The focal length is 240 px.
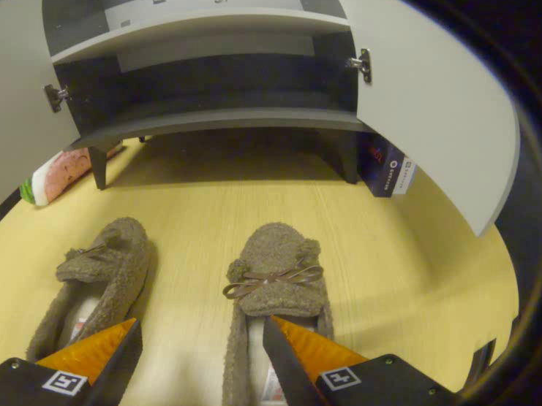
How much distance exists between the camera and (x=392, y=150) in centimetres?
31.5

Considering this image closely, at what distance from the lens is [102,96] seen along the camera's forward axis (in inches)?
13.80

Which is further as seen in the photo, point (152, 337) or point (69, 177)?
point (69, 177)

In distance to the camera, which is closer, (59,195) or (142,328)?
(142,328)

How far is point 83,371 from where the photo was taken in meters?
0.049

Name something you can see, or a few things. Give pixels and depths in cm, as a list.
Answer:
- wooden floor [389,253]: 27.2 cm

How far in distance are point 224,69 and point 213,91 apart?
0.073 m

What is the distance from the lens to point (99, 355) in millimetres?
65

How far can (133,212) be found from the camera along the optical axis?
31.0 cm

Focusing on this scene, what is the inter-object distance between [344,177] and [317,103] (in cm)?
15.4

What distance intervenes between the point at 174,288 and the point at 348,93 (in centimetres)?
43.4

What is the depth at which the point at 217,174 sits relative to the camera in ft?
1.311

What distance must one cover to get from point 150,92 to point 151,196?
36.9 centimetres

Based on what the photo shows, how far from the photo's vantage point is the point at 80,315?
5.49 inches

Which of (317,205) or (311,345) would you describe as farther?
(317,205)

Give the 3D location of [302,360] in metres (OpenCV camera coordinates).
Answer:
(0.022, 0.082, 0.089)

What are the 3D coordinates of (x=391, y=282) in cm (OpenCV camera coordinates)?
(14.8, 9.5, 23.6)

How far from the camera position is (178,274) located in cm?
23.0
